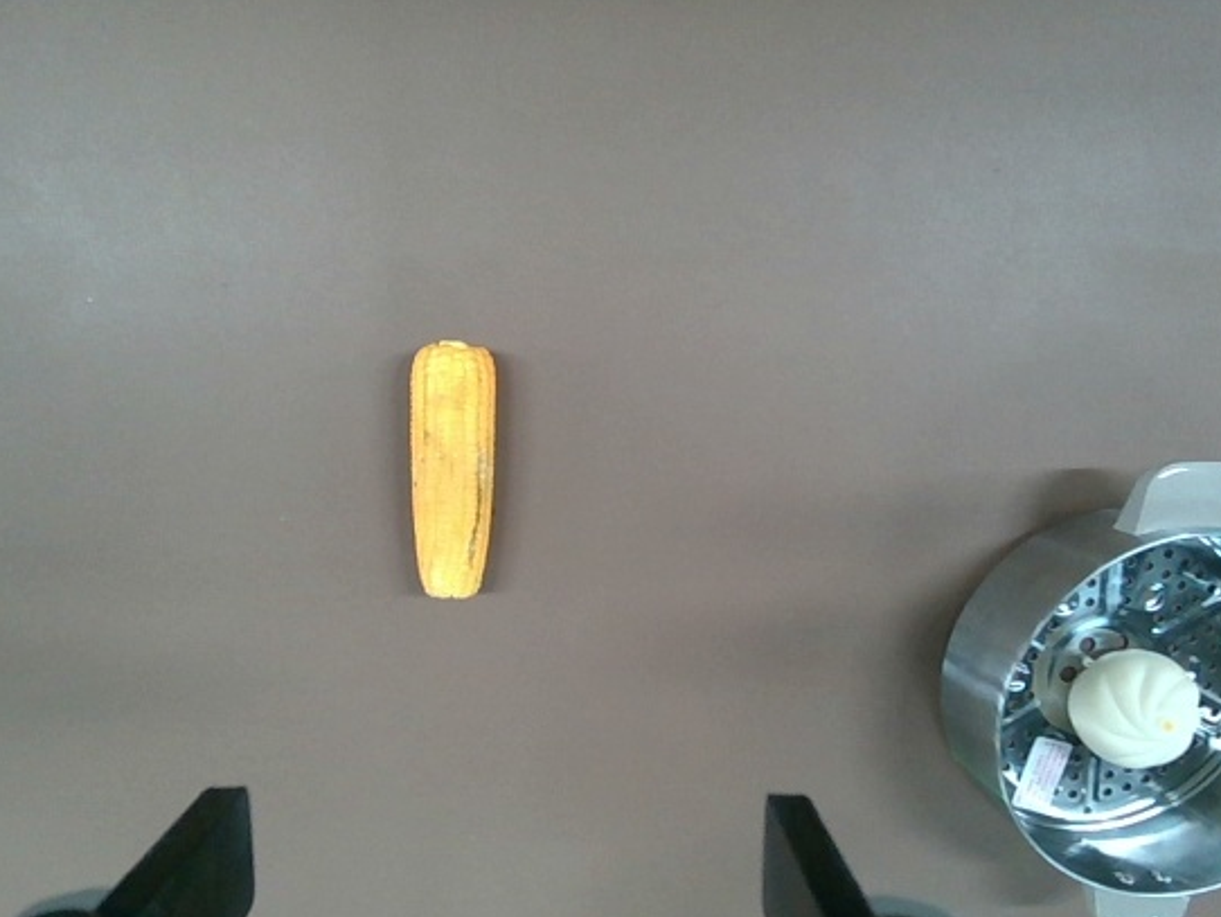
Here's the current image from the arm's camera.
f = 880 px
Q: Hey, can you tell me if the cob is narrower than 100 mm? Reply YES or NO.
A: YES
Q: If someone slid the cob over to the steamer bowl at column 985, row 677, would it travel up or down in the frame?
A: down
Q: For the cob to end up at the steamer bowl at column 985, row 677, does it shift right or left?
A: right
